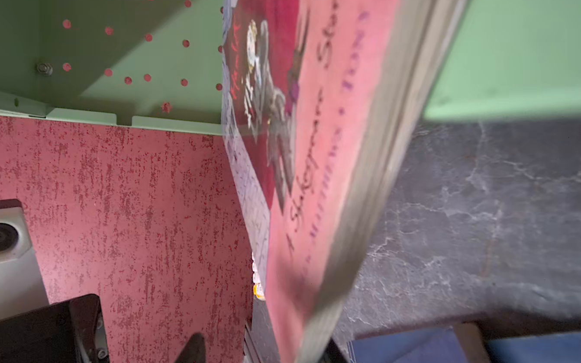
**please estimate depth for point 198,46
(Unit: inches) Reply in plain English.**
In camera coordinates, point 198,46 has a depth of 9.5 in.

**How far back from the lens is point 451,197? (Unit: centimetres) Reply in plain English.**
The distance between the lens and point 451,197 is 19.8 cm.

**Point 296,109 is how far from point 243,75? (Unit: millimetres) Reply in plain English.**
In the real scene, point 243,75 and point 296,109 are separated by 68 mm, point to point.

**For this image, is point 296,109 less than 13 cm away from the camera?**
yep

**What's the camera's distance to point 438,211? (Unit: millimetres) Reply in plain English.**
Seen from the camera, point 438,211 lies at a depth of 206 mm.

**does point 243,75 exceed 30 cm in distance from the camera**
nope

